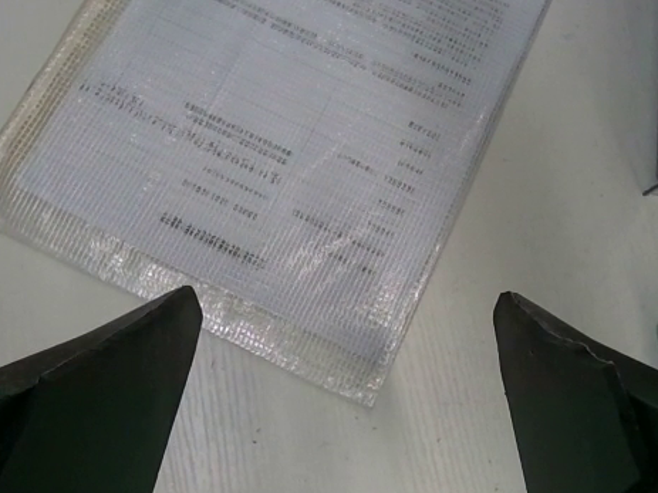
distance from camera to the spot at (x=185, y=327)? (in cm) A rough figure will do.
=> 15 cm
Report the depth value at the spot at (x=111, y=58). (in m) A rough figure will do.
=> 0.32 m
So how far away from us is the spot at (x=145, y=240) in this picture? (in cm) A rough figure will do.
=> 30 cm
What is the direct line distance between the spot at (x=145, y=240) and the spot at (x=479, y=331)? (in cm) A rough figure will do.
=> 18 cm
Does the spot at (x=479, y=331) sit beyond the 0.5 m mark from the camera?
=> No
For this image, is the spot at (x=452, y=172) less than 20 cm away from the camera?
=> No
